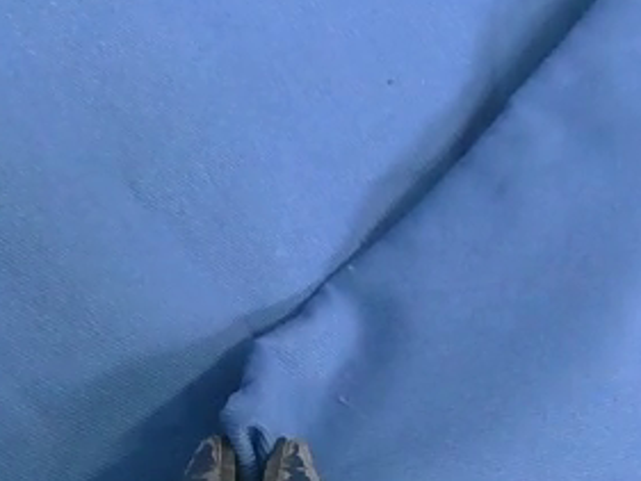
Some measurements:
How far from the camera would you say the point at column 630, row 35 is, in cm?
Maybe 24.1 cm.

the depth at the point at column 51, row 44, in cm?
It's about 16.2 cm away.

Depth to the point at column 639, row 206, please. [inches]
Maybe 8.7 in.

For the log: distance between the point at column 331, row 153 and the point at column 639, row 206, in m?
0.083 m

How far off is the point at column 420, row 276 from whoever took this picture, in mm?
I'd say 193 mm.

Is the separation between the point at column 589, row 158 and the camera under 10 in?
yes

